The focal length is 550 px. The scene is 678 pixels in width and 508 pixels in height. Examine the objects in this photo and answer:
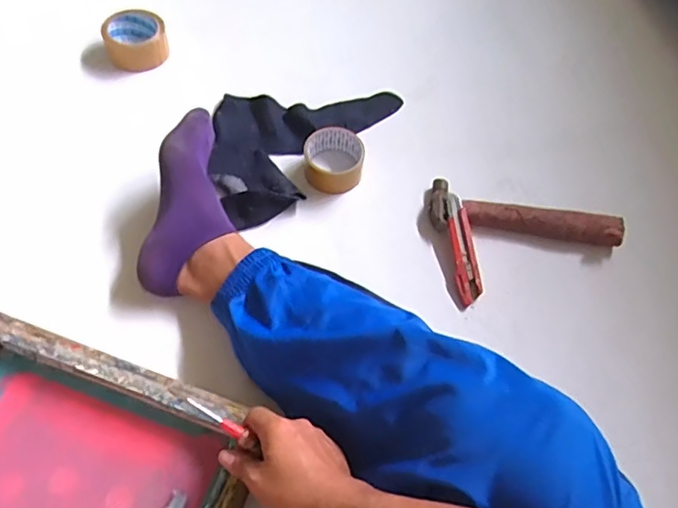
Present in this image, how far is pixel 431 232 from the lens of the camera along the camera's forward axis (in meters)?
0.734

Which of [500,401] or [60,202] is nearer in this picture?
[500,401]

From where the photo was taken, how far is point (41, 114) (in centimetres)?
79.9

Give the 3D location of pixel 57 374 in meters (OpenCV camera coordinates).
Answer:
(-0.318, 0.137, 0.629)

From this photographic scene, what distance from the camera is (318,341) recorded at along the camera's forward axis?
0.553 m

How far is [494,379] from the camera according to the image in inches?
19.04

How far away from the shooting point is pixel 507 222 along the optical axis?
0.724 m

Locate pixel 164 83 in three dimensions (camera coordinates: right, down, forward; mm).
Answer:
(-269, -264, 858)

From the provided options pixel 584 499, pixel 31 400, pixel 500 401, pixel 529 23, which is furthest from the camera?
pixel 529 23

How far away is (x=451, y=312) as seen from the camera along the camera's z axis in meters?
0.695

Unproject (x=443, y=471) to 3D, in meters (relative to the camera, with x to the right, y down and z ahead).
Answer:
(0.087, 0.180, 0.456)

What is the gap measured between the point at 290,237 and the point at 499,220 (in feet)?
0.918

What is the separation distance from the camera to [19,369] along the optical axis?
2.064 ft

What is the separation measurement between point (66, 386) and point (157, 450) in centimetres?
13.0

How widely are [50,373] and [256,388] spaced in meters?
0.238

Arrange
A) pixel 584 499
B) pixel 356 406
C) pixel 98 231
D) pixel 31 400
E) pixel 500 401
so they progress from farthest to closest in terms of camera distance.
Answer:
pixel 98 231, pixel 31 400, pixel 356 406, pixel 500 401, pixel 584 499

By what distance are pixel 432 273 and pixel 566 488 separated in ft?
1.126

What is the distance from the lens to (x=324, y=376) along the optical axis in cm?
54.9

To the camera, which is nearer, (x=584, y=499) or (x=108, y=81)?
(x=584, y=499)

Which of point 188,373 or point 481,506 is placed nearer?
point 481,506

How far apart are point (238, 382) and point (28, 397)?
0.233 metres

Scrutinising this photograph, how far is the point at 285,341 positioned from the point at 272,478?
0.135 meters

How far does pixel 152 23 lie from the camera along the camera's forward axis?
84.7cm
